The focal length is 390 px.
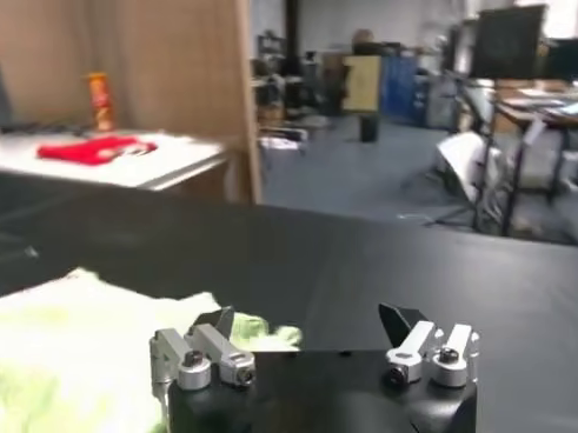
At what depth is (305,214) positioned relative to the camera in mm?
632

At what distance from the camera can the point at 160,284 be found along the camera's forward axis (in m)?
0.465

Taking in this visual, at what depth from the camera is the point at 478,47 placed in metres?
1.894

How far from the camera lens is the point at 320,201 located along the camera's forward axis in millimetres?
2980

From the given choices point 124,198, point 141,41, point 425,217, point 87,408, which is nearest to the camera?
point 87,408

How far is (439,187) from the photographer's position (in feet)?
10.285

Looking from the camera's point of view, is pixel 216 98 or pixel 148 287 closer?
pixel 148 287

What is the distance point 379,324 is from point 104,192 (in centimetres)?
65.5

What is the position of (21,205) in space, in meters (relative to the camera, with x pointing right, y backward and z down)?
(-0.532, -0.764, -0.022)

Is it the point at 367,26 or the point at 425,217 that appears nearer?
the point at 425,217

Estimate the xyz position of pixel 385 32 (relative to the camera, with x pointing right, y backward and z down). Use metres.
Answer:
(1.496, -6.013, -2.850)

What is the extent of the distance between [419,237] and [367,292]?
0.506 ft

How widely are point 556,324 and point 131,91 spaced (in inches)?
63.40

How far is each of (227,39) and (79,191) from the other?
887 millimetres

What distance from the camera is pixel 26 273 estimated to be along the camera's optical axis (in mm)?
506

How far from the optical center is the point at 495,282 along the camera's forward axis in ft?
1.389

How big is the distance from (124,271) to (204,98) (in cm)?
119.3

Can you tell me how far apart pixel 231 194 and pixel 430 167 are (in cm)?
276.2

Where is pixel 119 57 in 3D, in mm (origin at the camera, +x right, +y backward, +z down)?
(-659, -1505, -619)

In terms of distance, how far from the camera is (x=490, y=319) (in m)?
0.369

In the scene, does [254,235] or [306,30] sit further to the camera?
[306,30]

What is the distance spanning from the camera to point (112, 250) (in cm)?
55.8

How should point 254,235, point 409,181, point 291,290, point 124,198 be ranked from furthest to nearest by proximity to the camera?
point 409,181
point 124,198
point 254,235
point 291,290
